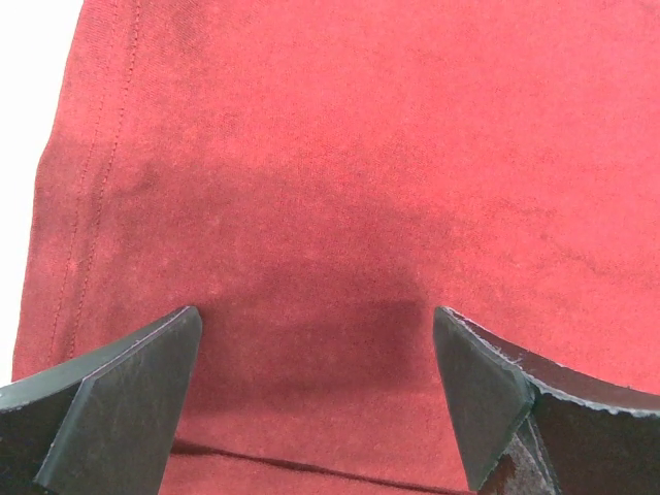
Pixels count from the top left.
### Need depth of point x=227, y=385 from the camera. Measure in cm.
15.7 cm

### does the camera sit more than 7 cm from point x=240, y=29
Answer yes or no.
Yes

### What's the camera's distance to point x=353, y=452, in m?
0.168 m

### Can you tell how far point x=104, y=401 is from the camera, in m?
0.086 m

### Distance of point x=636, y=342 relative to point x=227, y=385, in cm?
17.9 cm

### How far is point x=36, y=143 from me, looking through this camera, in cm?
13.6 cm

